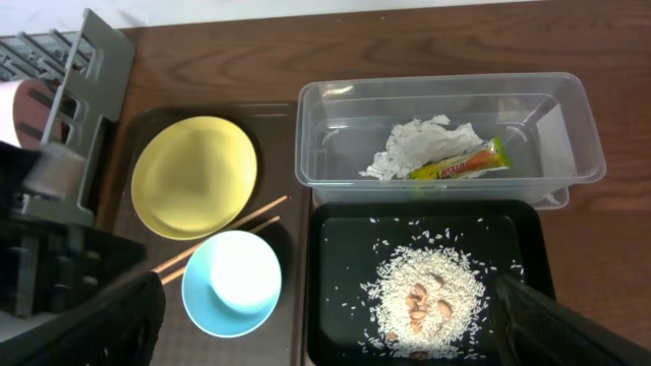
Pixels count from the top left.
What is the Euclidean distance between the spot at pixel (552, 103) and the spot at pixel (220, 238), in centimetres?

about 43.7 cm

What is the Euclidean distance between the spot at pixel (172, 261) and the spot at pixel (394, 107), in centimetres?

about 36.3 cm

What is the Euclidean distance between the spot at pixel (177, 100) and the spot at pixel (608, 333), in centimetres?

about 58.6 cm

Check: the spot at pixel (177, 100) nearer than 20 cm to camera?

no

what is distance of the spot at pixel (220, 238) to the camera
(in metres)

about 0.405 m

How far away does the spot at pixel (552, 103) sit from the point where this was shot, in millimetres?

about 396 mm

